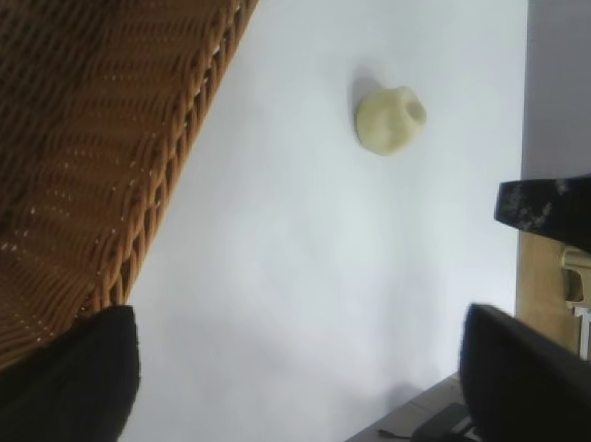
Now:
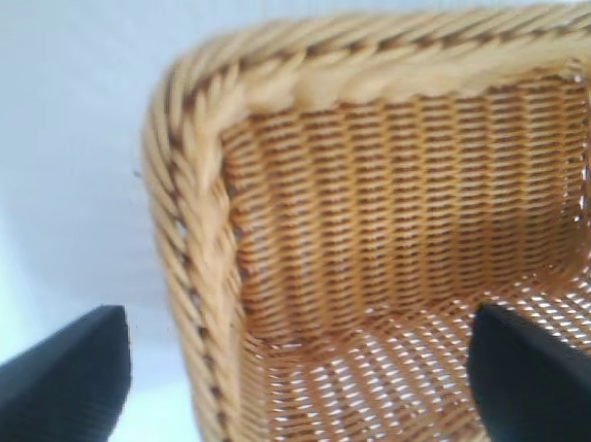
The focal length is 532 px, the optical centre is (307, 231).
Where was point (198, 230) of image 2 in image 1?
out of view
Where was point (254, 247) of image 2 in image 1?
out of view
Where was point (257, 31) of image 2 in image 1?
out of view
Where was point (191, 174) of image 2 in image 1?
out of view
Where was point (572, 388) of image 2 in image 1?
on the gripper
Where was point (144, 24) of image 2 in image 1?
out of view
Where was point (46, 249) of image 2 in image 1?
out of view
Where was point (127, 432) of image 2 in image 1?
out of view
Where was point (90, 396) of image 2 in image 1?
on the gripper
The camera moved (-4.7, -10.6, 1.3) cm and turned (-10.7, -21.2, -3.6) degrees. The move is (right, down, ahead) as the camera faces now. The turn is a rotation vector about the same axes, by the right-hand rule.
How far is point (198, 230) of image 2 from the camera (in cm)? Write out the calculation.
Match in image 1: out of view, so can't triangulate
Depth ≈ 16.6 cm
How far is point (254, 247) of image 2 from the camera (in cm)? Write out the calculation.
Match in image 1: out of view, so can't triangulate
Depth ≈ 25.3 cm
